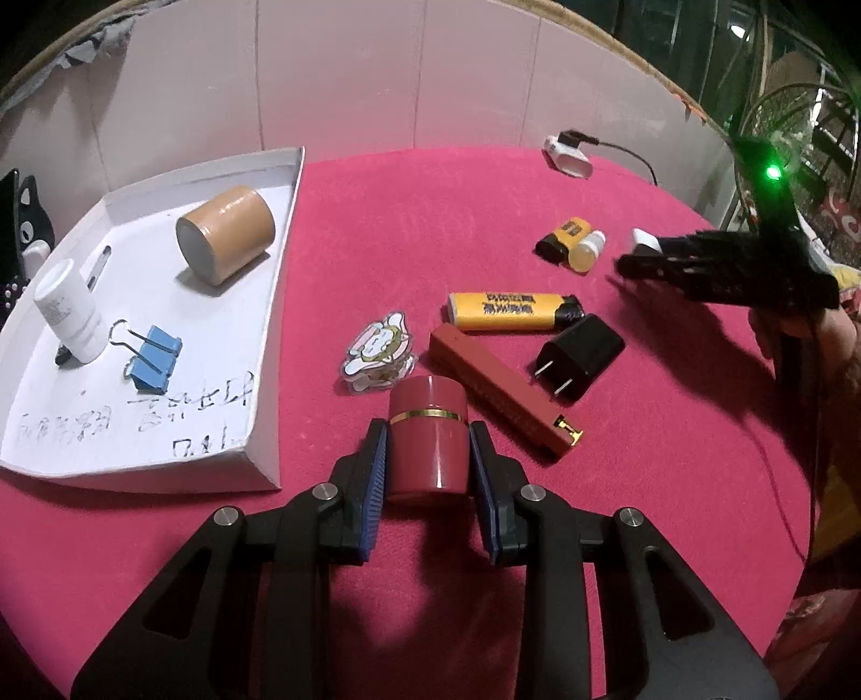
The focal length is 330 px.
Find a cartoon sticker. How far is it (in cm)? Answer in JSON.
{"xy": [380, 353], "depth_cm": 14.2}
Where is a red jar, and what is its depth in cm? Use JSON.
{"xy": [428, 431], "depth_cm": 10.1}
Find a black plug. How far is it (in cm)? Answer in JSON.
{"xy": [579, 358], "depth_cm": 14.1}
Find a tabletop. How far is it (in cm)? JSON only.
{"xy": [431, 216], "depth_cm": 25.4}
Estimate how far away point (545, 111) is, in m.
0.413
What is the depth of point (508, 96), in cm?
37.1
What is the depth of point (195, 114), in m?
0.215
